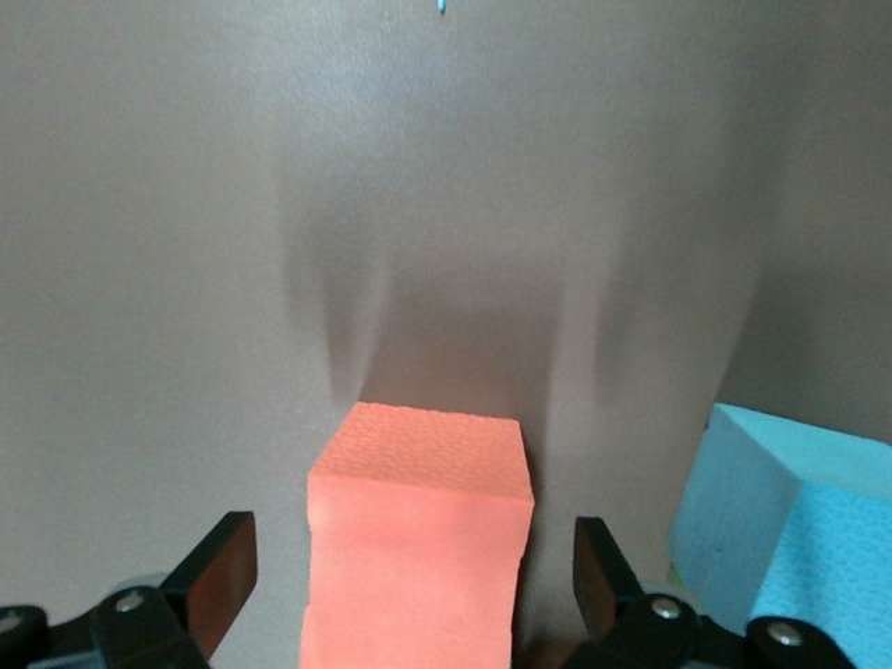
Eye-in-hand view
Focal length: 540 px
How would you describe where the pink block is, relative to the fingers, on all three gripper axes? right: 0.1 inches; up: 1.0 inches; back: 1.0 inches
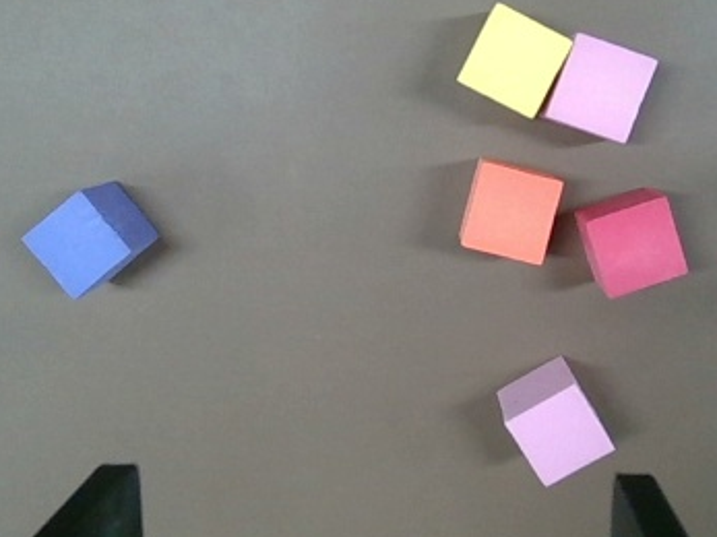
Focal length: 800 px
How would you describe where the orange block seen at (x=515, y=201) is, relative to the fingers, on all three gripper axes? right: 2.8 inches; up: 1.3 inches; forward: 16.2 inches
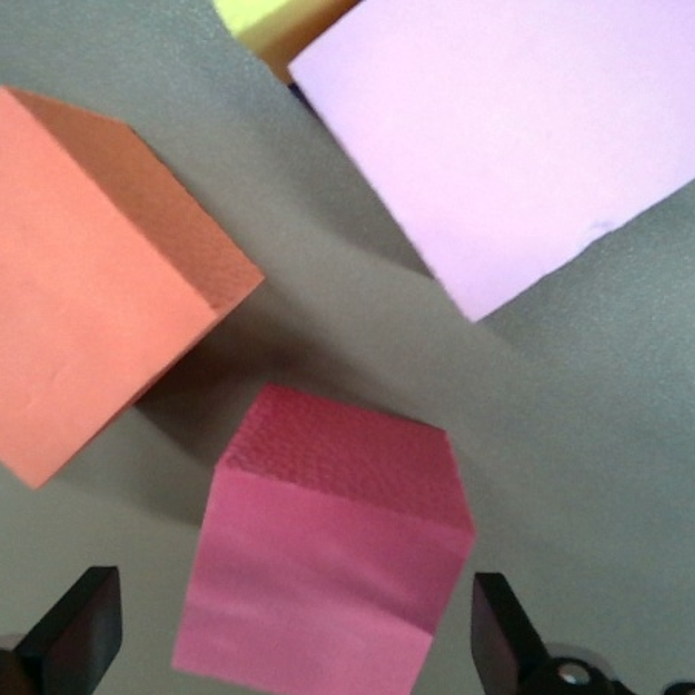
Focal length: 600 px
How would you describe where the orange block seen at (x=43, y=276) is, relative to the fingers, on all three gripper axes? left: 1.9 inches; up: 3.4 inches; back: 1.4 inches
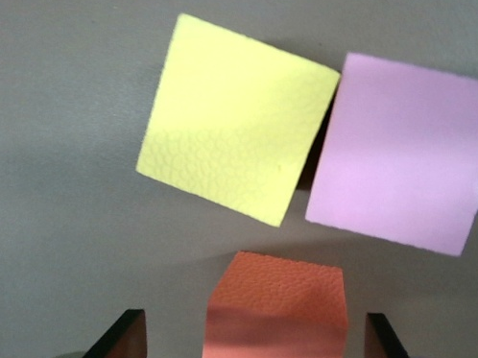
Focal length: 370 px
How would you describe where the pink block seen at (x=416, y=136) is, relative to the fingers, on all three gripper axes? right: 2.3 inches; up: 3.3 inches; back: 1.0 inches
